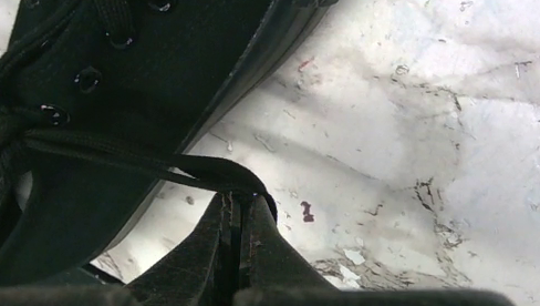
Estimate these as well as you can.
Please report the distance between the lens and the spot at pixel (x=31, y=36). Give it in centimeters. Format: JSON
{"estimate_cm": 13.4}

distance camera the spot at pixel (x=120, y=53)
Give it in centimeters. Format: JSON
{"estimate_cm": 13.7}

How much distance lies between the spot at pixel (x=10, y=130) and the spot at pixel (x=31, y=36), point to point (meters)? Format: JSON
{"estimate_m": 0.030}

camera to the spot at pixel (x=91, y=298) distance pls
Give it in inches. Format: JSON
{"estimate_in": 1.3}

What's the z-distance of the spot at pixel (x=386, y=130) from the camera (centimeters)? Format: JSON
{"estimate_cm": 16.9}

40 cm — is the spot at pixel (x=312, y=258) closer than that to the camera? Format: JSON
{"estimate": true}

